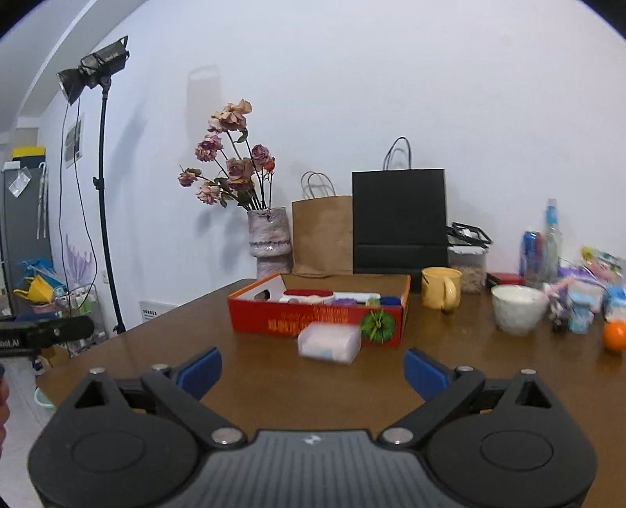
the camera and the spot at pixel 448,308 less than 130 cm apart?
yes

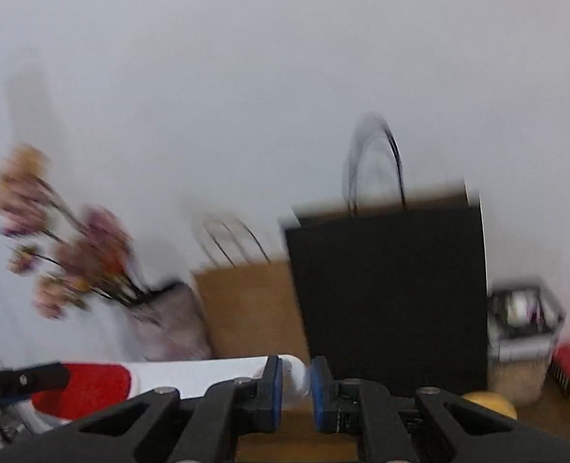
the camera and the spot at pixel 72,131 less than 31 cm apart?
no

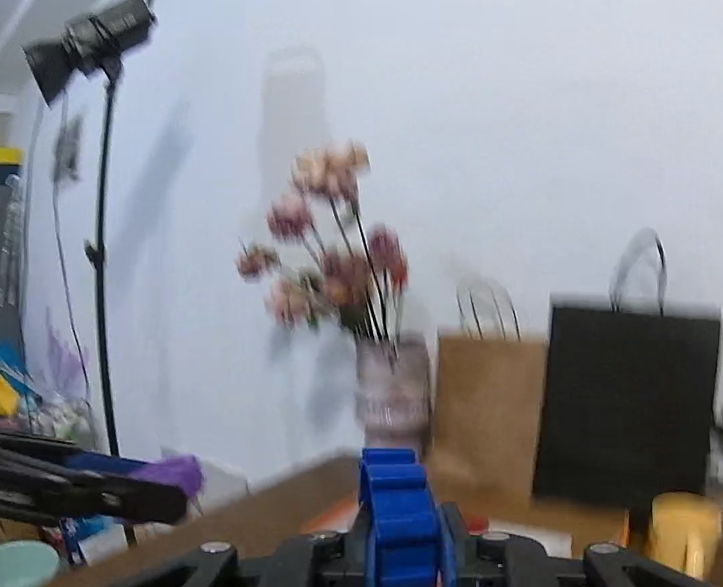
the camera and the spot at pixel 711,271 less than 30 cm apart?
no

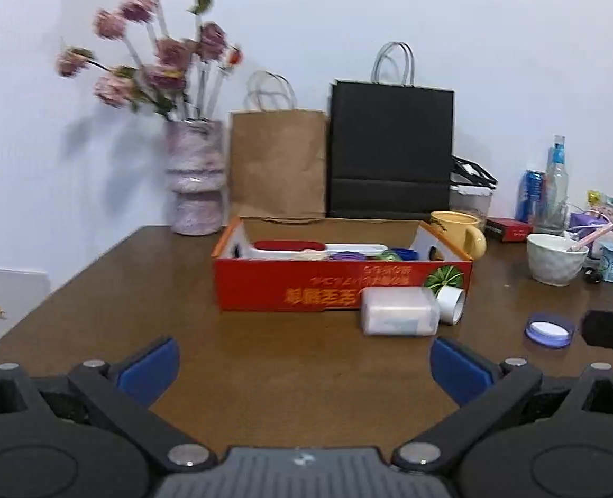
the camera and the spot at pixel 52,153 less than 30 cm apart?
no

